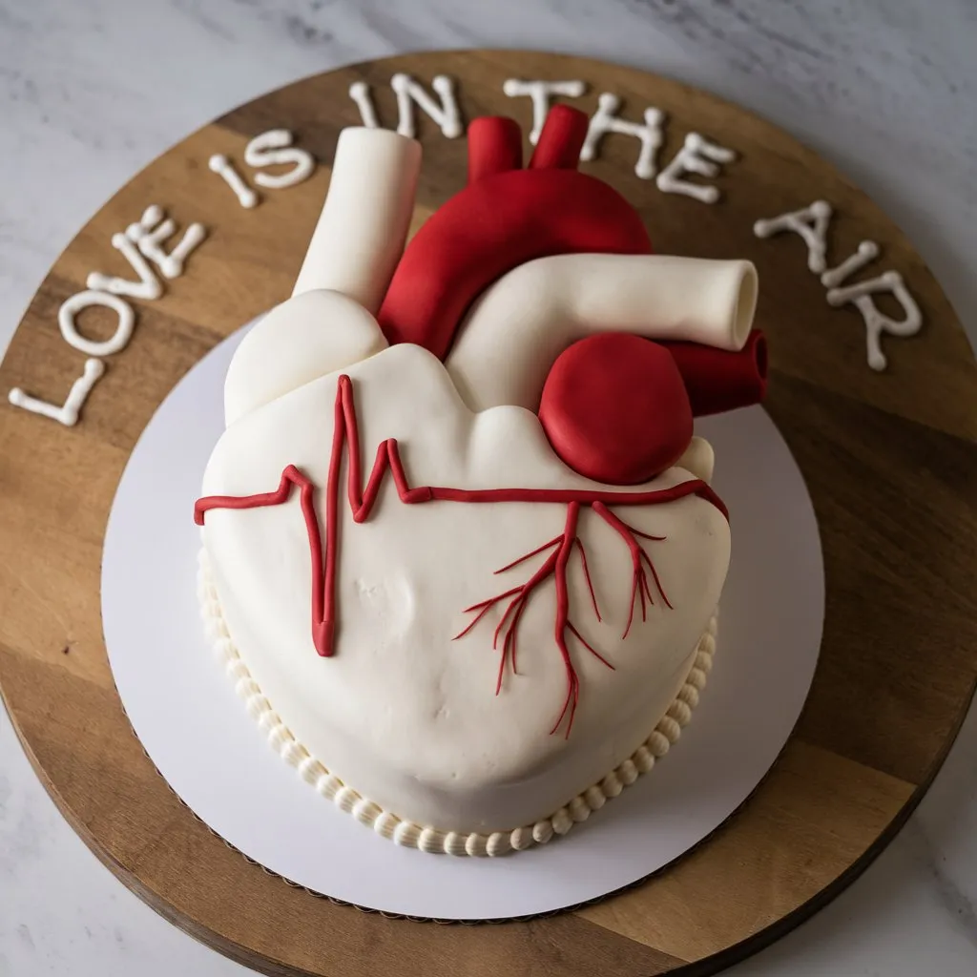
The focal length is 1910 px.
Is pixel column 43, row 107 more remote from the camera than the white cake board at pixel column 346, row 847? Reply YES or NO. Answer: YES
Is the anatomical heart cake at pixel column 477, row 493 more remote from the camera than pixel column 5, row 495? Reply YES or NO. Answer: NO
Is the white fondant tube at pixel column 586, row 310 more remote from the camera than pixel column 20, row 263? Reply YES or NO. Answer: NO
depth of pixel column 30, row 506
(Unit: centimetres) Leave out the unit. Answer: 72.4
